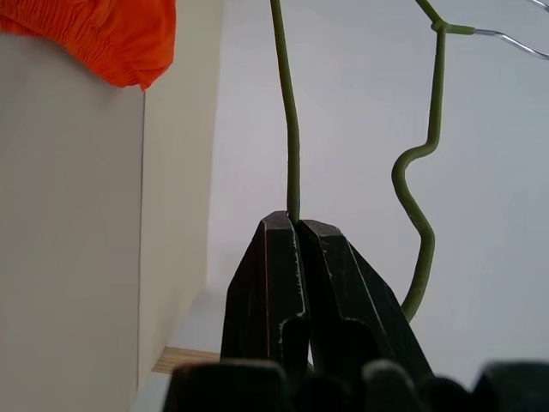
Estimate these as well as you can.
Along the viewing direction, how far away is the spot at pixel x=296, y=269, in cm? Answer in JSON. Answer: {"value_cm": 6.5}
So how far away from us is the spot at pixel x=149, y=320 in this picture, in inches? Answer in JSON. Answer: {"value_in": 16.2}
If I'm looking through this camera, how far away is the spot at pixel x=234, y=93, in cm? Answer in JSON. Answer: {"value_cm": 63.2}
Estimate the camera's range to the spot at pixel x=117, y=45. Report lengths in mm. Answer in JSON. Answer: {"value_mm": 228}
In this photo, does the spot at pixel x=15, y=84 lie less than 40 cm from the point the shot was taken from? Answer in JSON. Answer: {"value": true}
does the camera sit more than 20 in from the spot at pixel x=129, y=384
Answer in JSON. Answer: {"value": false}
